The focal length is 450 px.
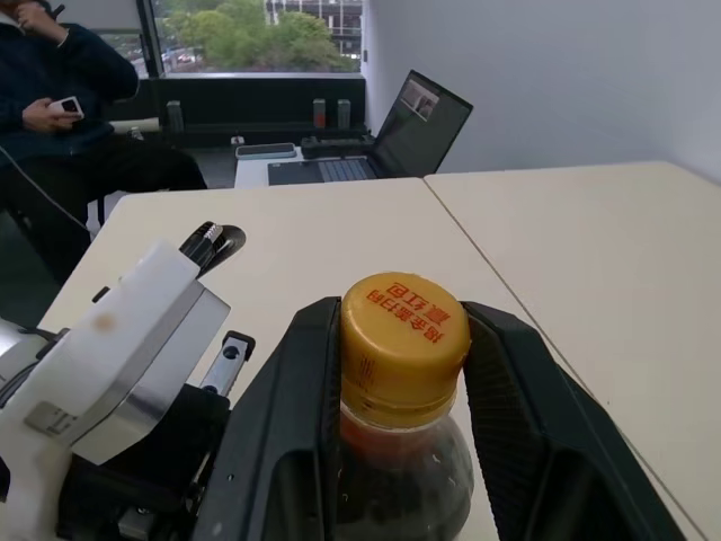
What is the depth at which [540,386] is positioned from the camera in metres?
0.067

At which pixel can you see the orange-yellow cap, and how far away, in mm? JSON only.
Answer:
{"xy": [404, 327], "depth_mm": 84}

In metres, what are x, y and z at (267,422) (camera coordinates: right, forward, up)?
(-0.013, 0.061, -0.021)

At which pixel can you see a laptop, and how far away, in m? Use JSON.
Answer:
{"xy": [423, 111], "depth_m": 0.884}

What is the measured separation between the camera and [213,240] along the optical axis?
0.131 meters

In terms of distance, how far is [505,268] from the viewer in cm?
42.5

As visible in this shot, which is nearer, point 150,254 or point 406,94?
point 150,254

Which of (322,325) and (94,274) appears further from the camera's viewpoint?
(94,274)

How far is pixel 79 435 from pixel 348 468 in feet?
0.200

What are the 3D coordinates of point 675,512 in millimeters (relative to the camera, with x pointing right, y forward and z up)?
(165, 229, -126)

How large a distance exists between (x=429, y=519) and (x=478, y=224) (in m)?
0.430

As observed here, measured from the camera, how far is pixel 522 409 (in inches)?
2.55

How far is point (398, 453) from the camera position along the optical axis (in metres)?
0.097

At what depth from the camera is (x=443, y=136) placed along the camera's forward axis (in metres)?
0.834

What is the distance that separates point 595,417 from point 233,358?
0.464 feet

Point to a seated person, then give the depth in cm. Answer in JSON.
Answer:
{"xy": [56, 102], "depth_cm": 108.1}

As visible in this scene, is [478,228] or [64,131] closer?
[478,228]

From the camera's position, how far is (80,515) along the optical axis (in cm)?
11.3

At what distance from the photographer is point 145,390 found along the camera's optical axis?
0.101 metres

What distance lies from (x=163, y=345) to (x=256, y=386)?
0.049 meters
